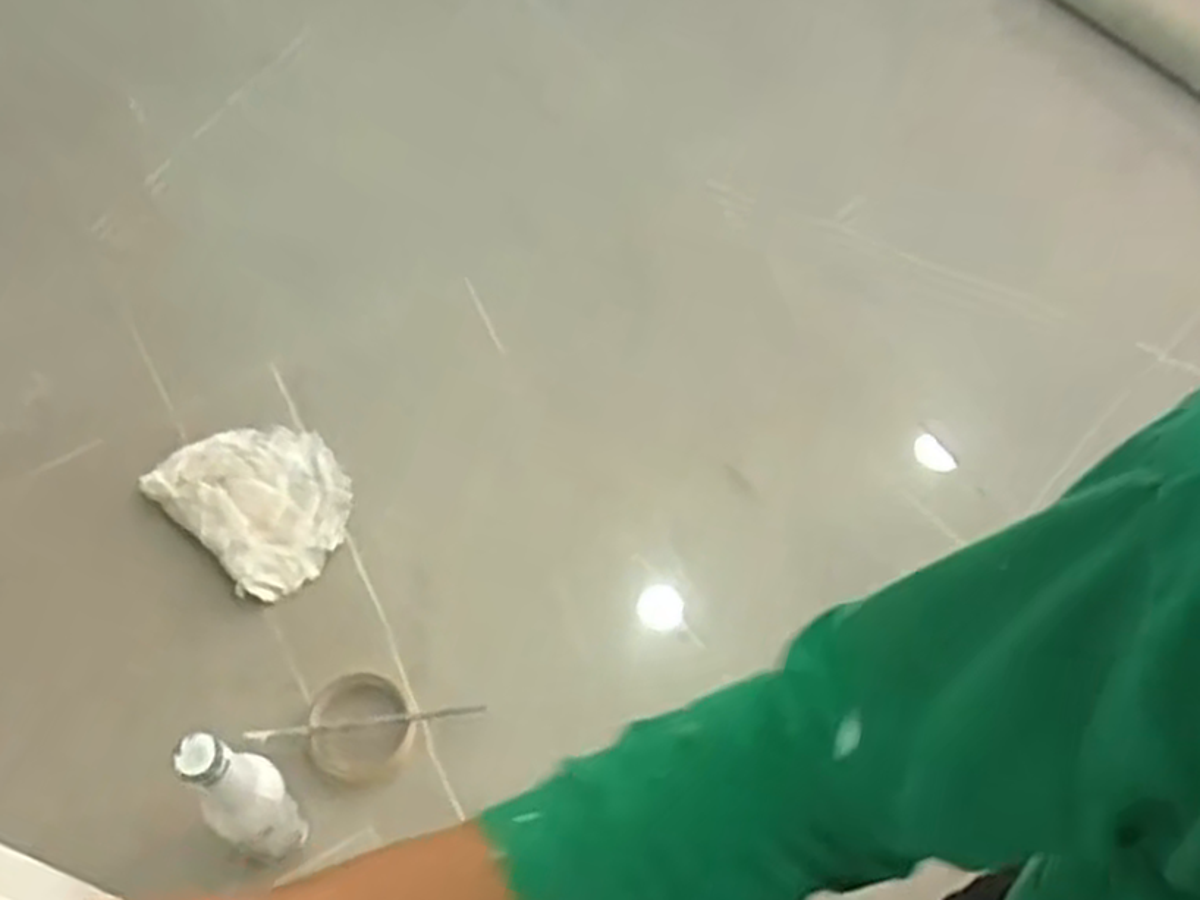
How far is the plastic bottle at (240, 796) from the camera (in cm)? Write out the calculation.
Edges: (203, 731), (279, 859)
Physical size ≈ 10.2 cm
Size in pixels = √((279 - 203)² + (859 - 731)²) = 149 px
Focal length ≈ 1120 px
Depth = focal length · physical size / size in pixels = 1120 · 10.2 / 149 = 76.7 cm
